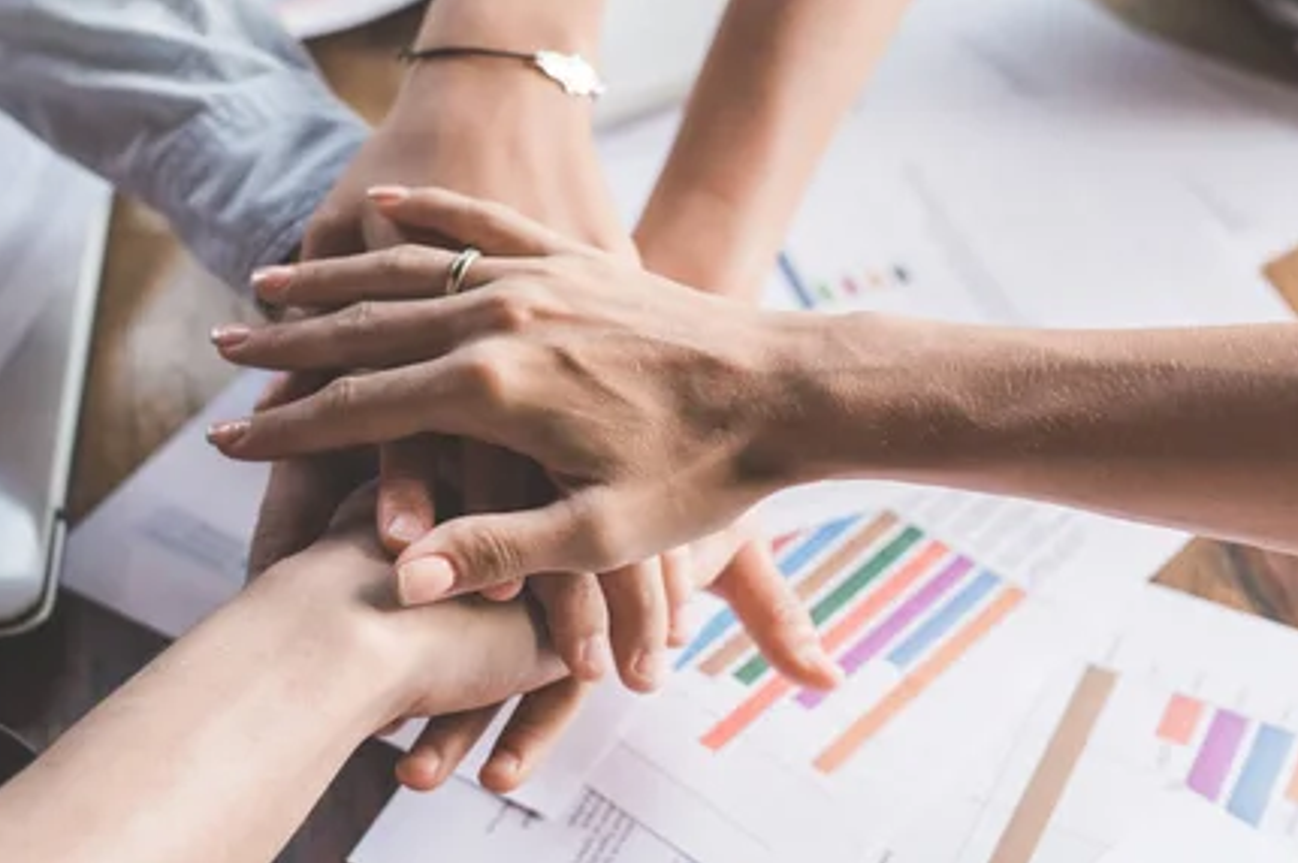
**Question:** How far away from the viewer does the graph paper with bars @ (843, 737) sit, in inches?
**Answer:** Roughly 38.1 inches.

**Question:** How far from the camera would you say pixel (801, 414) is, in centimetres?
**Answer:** Roughly 97.7 centimetres.

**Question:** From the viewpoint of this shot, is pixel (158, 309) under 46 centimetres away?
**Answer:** No.

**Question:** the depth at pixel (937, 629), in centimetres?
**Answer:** Roughly 100.2 centimetres.

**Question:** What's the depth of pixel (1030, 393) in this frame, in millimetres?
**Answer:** Roughly 962 millimetres.

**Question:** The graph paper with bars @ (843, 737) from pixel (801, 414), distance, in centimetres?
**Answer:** Roughly 11.6 centimetres.

